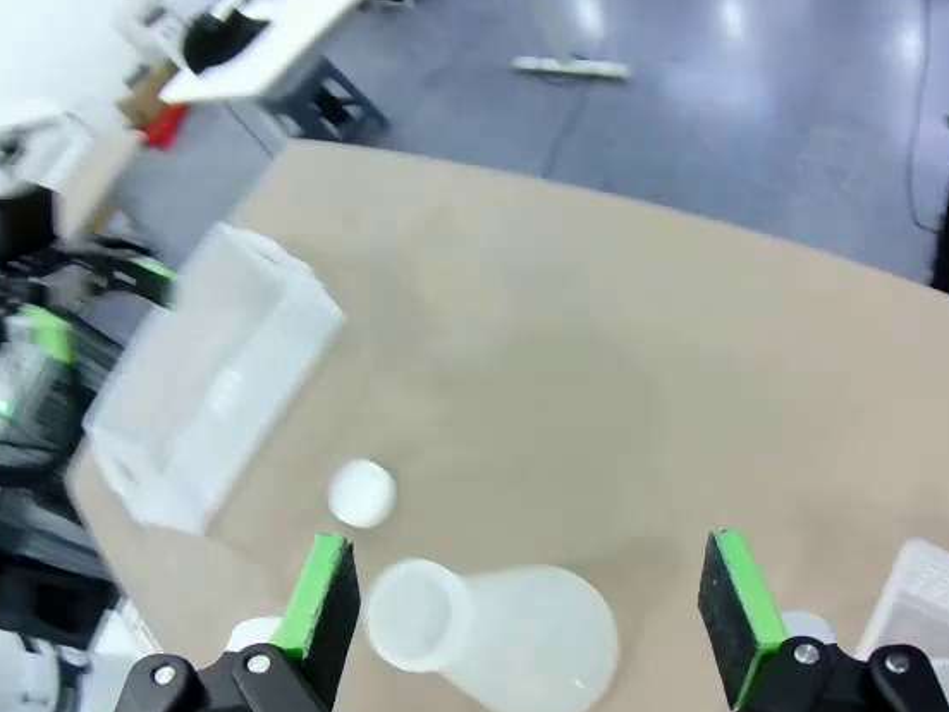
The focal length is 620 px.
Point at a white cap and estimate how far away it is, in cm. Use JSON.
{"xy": [363, 491], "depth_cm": 49.0}
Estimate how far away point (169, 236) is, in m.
2.87
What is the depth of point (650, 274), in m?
0.49
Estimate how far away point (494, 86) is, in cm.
223.7
